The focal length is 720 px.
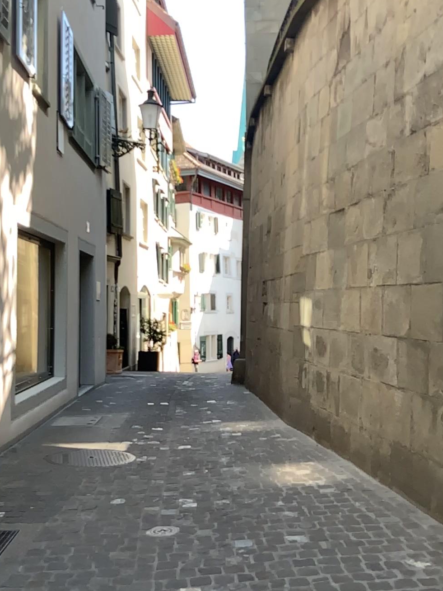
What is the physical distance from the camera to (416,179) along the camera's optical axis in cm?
462

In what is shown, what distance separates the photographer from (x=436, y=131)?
14.2 feet

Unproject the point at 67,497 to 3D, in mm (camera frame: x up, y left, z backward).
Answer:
(-1318, 1003, -4763)

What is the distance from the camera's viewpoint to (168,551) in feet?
12.2

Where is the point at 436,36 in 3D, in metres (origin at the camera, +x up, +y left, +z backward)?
(1.59, -1.32, -4.37)

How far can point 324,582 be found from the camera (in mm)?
3252

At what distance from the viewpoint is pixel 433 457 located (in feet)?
13.9

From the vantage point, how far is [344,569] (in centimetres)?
340

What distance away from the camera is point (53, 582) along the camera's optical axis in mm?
3391

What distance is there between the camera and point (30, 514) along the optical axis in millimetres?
4415

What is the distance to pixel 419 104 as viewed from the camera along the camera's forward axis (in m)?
4.60

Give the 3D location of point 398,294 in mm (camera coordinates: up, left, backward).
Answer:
(7, -1197, -4824)
